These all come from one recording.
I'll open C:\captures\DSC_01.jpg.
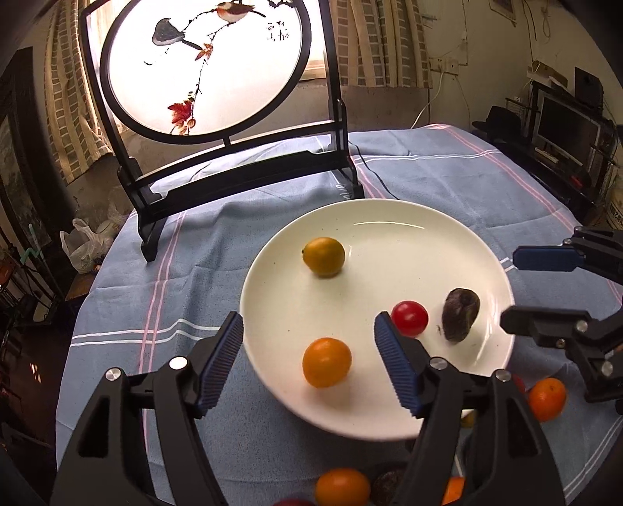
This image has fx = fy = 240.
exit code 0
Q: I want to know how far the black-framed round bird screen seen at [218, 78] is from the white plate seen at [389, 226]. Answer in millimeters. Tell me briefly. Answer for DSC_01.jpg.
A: I get 299 mm.
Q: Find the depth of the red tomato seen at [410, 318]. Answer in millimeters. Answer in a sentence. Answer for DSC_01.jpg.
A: The camera is 170 mm from the red tomato seen at [410, 318].
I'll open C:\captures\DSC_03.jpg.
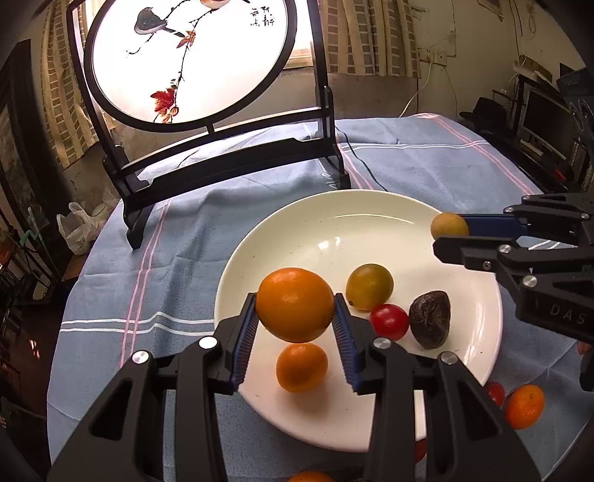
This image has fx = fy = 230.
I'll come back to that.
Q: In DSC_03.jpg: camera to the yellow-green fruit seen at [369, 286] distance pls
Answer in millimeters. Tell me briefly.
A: 169 mm, roughly.
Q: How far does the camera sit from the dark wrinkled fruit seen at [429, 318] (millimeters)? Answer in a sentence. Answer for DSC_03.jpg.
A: The camera is 139 mm from the dark wrinkled fruit seen at [429, 318].
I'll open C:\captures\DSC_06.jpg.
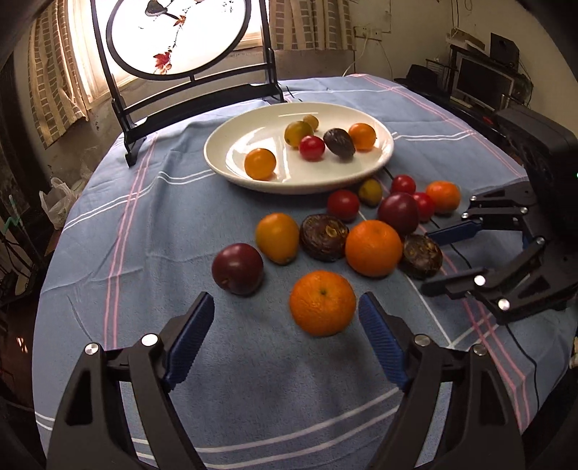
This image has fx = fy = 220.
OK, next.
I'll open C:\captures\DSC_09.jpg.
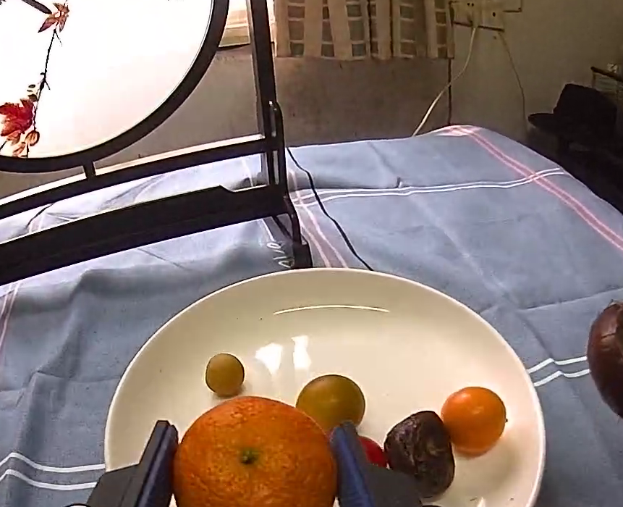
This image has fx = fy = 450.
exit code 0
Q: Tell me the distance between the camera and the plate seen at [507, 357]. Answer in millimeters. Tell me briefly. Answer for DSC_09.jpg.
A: 263 mm, roughly.
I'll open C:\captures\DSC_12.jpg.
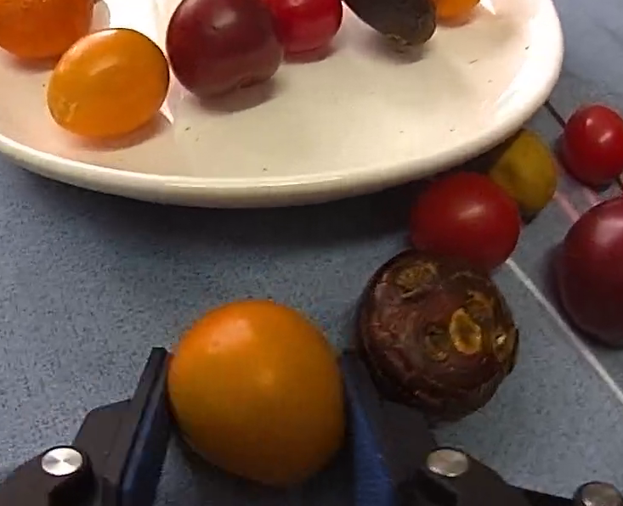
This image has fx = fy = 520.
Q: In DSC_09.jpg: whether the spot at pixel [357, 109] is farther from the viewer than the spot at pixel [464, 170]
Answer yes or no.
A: yes
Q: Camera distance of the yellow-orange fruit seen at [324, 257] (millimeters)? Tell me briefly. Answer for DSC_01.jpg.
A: It's roughly 227 mm from the lens.
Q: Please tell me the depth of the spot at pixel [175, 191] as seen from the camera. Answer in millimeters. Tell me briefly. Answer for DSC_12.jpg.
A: Estimated at 114 mm.
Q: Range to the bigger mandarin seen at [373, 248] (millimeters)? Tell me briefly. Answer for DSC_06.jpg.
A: It's roughly 148 mm from the lens.
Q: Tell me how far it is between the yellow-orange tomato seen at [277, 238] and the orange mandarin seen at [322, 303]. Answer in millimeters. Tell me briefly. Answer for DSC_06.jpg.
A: 63 mm
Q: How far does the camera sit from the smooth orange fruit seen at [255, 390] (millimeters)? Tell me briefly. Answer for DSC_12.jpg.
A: It's 95 mm away.
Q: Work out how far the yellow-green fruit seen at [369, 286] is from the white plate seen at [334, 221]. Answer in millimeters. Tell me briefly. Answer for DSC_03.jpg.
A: About 105 mm apart.
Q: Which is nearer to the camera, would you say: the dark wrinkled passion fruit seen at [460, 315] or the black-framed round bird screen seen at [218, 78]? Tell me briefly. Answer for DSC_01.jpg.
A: The closer one is the dark wrinkled passion fruit.
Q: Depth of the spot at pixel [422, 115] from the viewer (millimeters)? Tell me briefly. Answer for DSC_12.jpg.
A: Roughly 175 mm from the viewpoint.
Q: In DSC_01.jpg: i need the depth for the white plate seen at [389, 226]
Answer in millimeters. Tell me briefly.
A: 273 mm.
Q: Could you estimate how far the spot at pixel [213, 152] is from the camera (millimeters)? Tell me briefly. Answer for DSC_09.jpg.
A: Around 393 mm.
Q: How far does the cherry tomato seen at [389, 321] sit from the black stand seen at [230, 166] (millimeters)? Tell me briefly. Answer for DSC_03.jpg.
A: 301 mm or so.
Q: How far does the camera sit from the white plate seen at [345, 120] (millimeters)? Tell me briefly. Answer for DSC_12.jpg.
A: About 171 mm from the camera.
